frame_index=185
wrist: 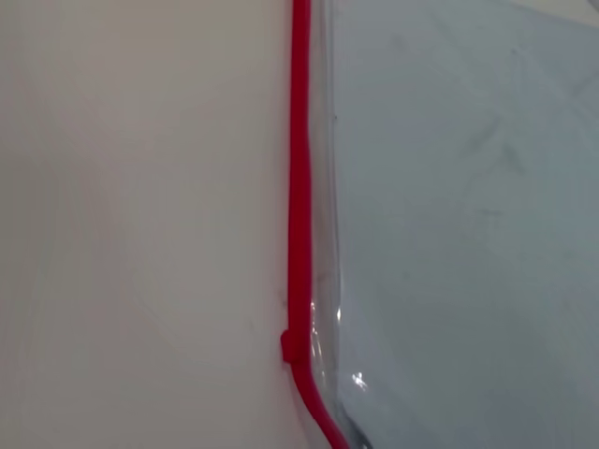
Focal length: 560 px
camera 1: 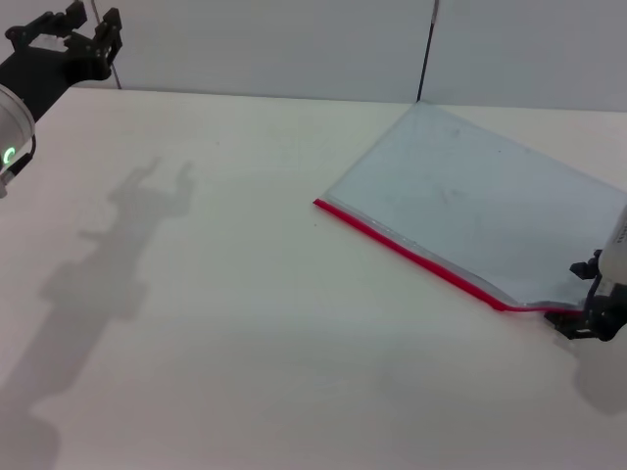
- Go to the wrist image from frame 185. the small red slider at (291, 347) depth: 9 inches.
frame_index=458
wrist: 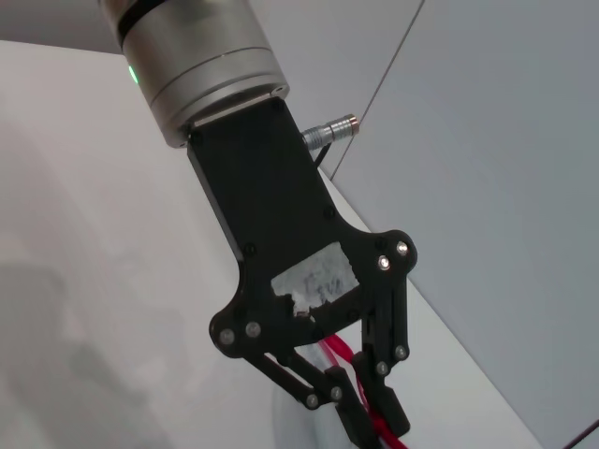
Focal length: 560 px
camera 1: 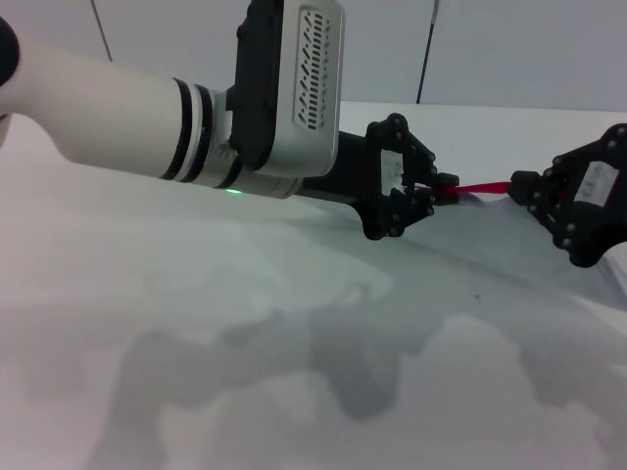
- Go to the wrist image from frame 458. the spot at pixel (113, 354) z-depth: 16 inches.
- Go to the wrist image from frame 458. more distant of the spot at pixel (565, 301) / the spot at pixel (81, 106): The spot at pixel (81, 106).
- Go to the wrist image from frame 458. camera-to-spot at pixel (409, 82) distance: 25 inches.
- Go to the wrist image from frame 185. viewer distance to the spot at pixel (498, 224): 12 inches.
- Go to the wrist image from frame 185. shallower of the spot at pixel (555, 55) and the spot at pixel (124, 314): The spot at pixel (124, 314).
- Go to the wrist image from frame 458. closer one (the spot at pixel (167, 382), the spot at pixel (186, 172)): The spot at pixel (167, 382).
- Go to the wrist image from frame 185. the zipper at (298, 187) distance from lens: 10 inches.
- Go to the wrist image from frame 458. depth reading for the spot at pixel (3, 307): 16 inches.
